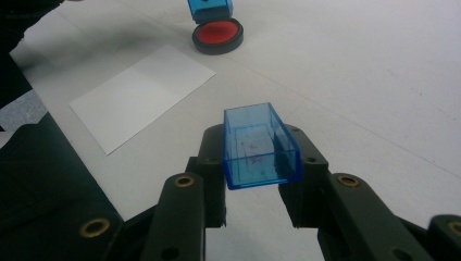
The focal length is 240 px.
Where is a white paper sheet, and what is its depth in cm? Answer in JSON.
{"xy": [119, 108], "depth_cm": 26.8}
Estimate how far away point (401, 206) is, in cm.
17.1
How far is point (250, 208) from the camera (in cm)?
18.4
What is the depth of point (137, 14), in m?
0.40
